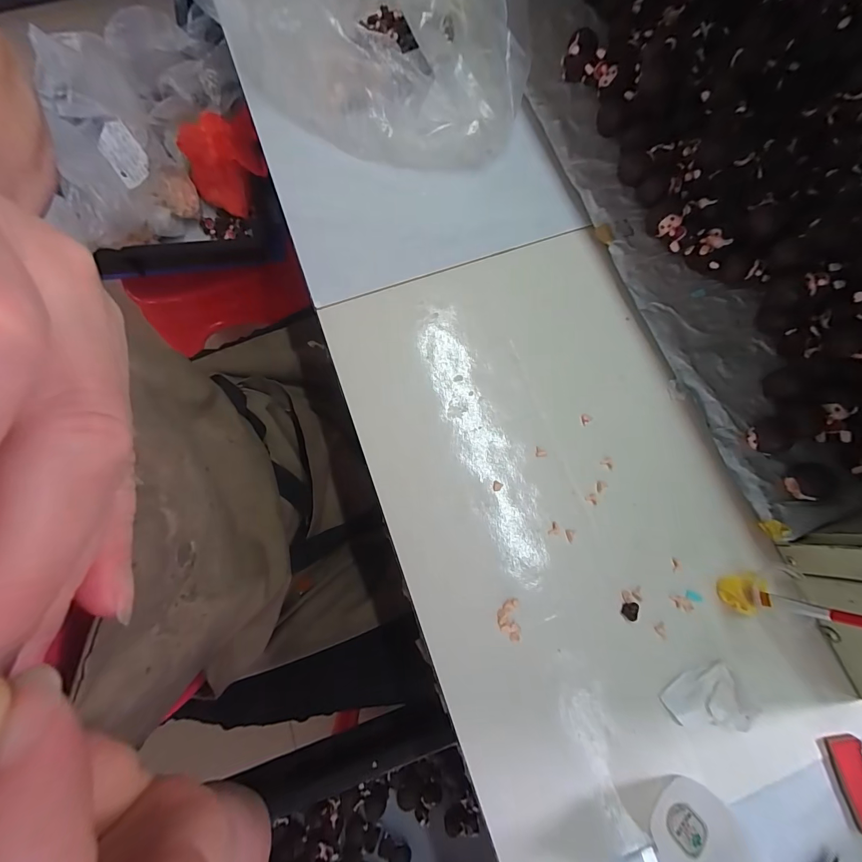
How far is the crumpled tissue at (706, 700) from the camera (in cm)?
24.2
